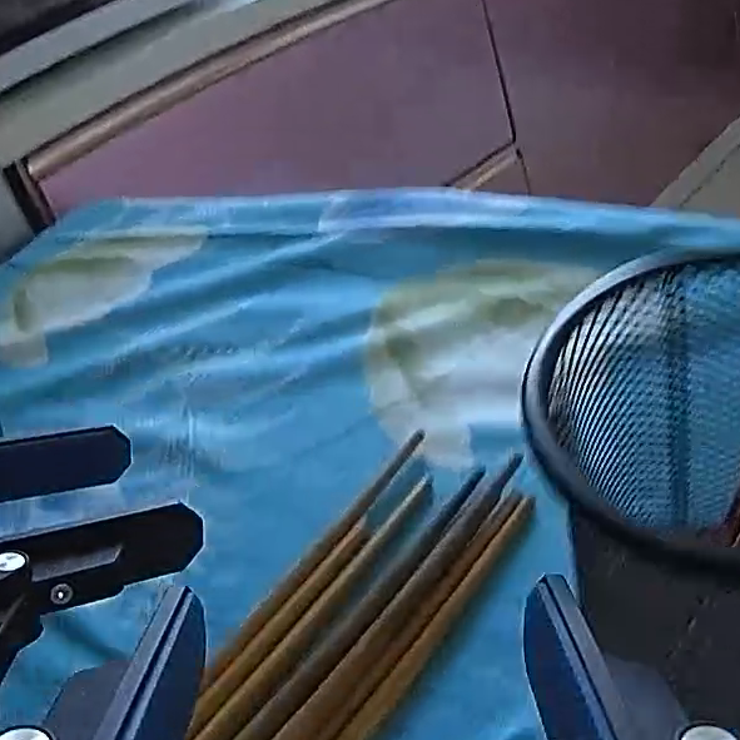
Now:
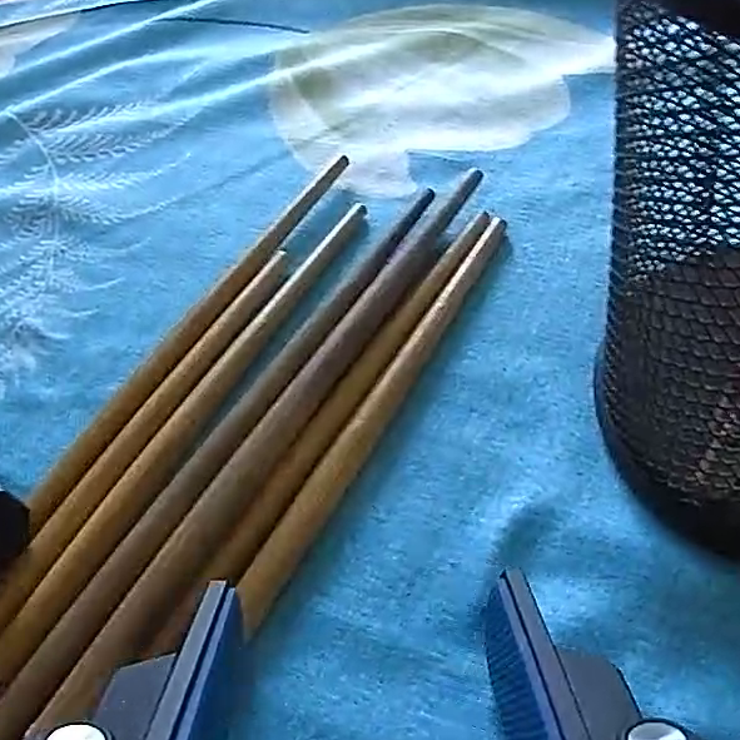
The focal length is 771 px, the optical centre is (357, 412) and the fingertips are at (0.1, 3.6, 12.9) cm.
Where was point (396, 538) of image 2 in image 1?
out of view
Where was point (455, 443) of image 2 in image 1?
[475, 681]
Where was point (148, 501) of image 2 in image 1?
[253, 712]
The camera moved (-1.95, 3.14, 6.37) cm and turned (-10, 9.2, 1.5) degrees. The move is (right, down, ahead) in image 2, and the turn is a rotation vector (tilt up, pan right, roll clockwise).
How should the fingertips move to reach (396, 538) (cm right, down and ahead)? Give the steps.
Match in image 1: out of view, so can't triangulate
Estimated depth ≈ 14.2 cm
Right of the camera = (x - centre x) × depth / focal length = (396 - 357) × 14.2 / 771 = 0.7 cm
Down from the camera = (y - centre y) × depth / focal length = (538 - 412) × 14.2 / 771 = 2.3 cm
From the fingertips = (right, down, depth) - fingertips = (0.7, 2.3, 14.2) - (0.1, 3.6, 12.9) = (0.6, -1.3, 1.3) cm
Would closing now pinch that exact spot? no
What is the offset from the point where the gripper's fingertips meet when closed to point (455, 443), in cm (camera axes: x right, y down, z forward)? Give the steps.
Match in image 1: (475, 681)
Lens distortion: noticeable, but triangulation still works here
With the camera's turn undone = (475, 681) rotated by (10, -9.2, -1.5) degrees = (353, 534)
Disparity in x = 353 - 455 = -102 px
Pixels from centre = 353 - 357 = -4 px
Depth = (focal length × move right - pixels from centre × move ahead) / disparity = (771 × (-1.95) - (-4) × 6.37) / (-102) = (-1503.45 - (-25.48)) / (-102) = -1477.97 / (-102) = 14.5 cm
Right of the camera = (x - centre x) × depth / focal length = (455 - 357) × 14.5 / 771 = 1.8 cm
Down from the camera = (y - centre y) × depth / focal length = (443 - 412) × 14.5 / 771 = 0.6 cm
From the fingertips = (right, down, depth) - fingertips = (1.8, 0.6, 14.5) - (0.1, 3.6, 12.9) = (1.7, -3.0, 1.6) cm
Would closing now pinch that exact spot? no
